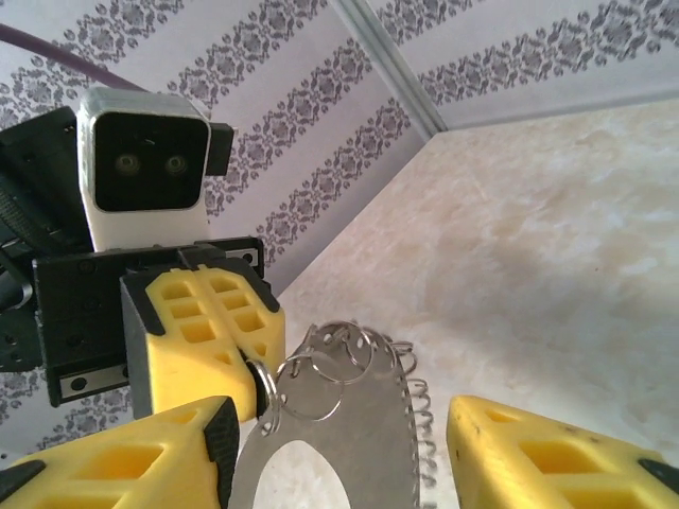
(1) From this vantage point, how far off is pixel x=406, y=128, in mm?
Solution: Roughly 840 mm from the viewpoint.
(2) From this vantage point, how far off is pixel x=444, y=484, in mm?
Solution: Roughly 299 mm from the viewpoint.
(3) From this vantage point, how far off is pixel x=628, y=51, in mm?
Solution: Roughly 469 mm from the viewpoint.
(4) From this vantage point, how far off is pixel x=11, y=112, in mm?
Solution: Roughly 587 mm from the viewpoint.
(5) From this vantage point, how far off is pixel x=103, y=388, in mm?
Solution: Roughly 183 mm from the viewpoint.
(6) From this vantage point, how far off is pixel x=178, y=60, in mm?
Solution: Roughly 664 mm from the viewpoint.
